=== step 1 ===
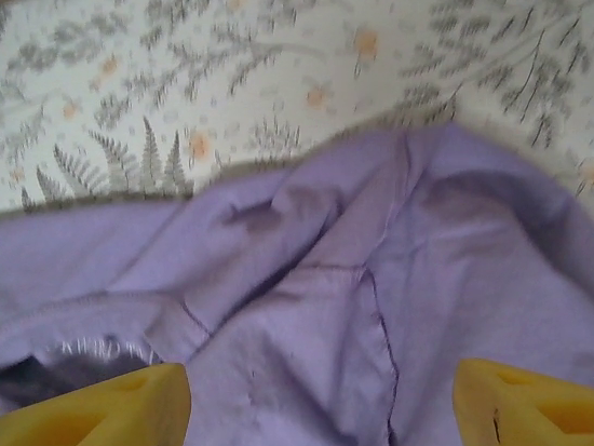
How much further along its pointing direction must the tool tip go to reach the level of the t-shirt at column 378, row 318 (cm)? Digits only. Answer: 10.5
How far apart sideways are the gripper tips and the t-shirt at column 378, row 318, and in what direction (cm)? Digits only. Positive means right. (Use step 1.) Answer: +3.1
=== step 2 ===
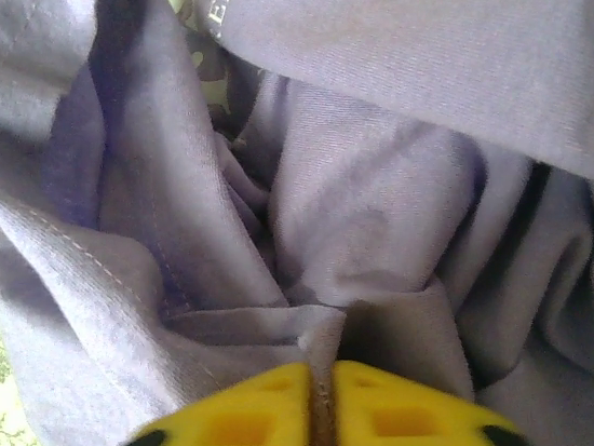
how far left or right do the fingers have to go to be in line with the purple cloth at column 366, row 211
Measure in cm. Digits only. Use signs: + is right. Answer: +1.1
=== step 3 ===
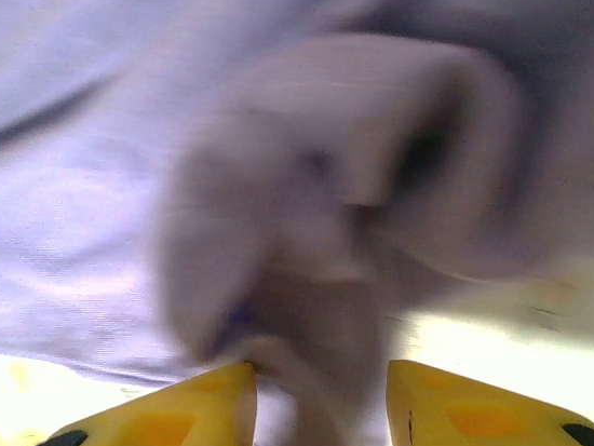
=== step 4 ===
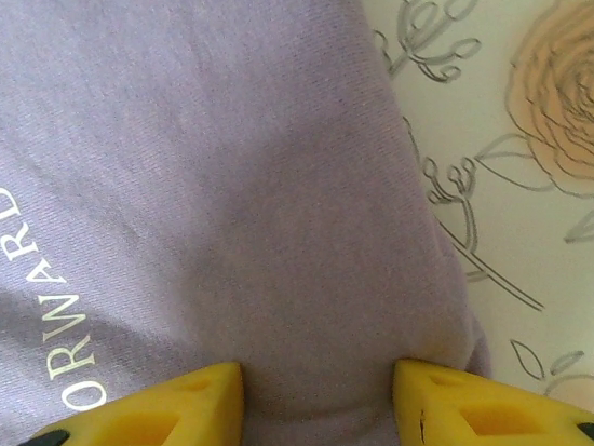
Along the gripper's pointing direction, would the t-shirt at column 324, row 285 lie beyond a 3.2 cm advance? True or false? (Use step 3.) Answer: False
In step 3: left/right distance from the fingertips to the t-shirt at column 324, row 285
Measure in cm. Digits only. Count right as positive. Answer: +0.1
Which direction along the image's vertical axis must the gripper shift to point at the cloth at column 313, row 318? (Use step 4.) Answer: up
